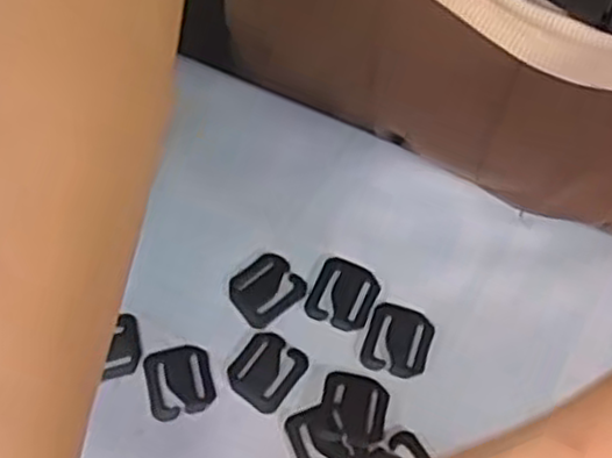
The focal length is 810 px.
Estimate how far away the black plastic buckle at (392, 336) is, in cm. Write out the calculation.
Edge pixels: (410, 308), (391, 375)
Actual span: about 3.8 cm
Span in the image = sqrt((410 - 391)^2 + (375 - 308)^2) = 70 px
Distance = focal length * actual span / span in the image = 810 * 3.8 / 70 = 44.0 cm
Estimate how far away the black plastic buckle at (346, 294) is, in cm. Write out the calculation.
Edge pixels: (359, 265), (332, 326)
Actual span: about 3.8 cm
Span in the image = sqrt((359 - 332)^2 + (326 - 265)^2) = 67 px
Distance = focal length * actual span / span in the image = 810 * 3.8 / 67 = 45.9 cm
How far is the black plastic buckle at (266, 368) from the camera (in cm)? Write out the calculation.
Edge pixels: (284, 339), (239, 397)
Actual span: about 3.9 cm
Span in the image = sqrt((284 - 239)^2 + (397 - 339)^2) = 73 px
Distance = focal length * actual span / span in the image = 810 * 3.9 / 73 = 43.3 cm
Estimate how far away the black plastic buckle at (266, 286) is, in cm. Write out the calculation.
Edge pixels: (234, 306), (289, 263)
Actual span: about 3.9 cm
Span in the image = sqrt((289 - 234)^2 + (306 - 263)^2) = 70 px
Distance = focal length * actual span / span in the image = 810 * 3.9 / 70 = 45.1 cm
